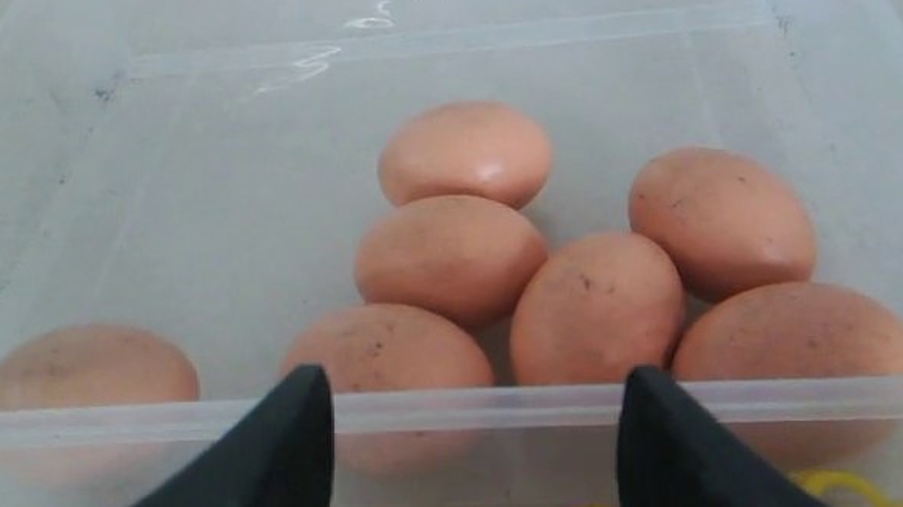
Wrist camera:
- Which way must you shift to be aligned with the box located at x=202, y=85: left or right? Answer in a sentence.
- To center on the box located at x=202, y=85, the arm must translate left.
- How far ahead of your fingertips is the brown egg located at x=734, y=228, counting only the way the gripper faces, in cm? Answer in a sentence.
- For the fingertips to be even with the brown egg located at x=734, y=228, the arm must advance 8.7cm.
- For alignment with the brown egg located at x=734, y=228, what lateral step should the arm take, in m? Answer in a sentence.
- With respect to the gripper tips, the lateral displacement of the brown egg located at x=734, y=228 is 0.068m right.
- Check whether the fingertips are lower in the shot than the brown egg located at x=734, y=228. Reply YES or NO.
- YES.
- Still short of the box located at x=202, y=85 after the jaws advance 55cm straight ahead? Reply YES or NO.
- NO
